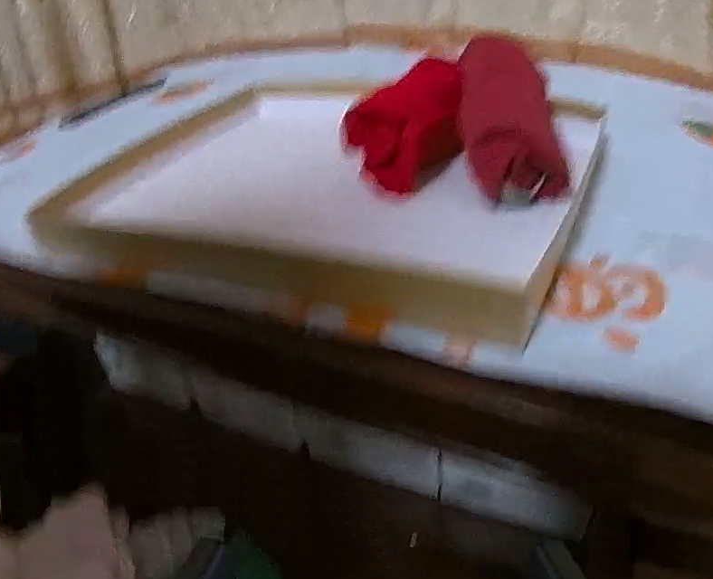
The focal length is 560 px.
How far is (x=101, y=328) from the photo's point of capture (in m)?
0.300

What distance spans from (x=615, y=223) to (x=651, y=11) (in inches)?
17.56

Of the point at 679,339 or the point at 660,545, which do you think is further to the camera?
the point at 660,545

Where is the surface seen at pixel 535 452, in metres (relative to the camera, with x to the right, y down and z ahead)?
(0.067, 0.059, 0.193)

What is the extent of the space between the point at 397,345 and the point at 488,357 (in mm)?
34

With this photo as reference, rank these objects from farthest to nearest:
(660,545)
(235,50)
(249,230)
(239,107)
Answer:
(235,50) > (239,107) > (249,230) > (660,545)

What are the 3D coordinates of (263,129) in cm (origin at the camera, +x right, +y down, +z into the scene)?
(-7.8, -13.8, 45.7)

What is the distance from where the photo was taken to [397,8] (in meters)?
0.691

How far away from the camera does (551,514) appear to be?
280 millimetres

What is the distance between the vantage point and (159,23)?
2.805 feet

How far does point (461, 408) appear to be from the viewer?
0.196m

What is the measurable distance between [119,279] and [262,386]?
10.1cm

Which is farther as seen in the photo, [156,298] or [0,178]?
[0,178]

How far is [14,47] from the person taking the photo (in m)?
0.941

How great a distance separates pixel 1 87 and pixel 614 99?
4.083 feet

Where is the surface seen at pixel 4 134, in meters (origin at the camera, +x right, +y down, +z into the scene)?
(-0.850, -0.425, 1.132)

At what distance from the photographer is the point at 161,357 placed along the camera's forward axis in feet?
0.935

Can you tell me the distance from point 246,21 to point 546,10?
0.449m

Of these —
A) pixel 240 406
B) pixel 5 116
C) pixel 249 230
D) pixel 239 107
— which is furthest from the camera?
pixel 5 116

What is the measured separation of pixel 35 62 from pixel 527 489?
115.0cm

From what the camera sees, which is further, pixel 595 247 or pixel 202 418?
pixel 202 418

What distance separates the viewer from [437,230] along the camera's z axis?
0.280m

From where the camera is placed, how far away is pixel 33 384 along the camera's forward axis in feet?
1.257
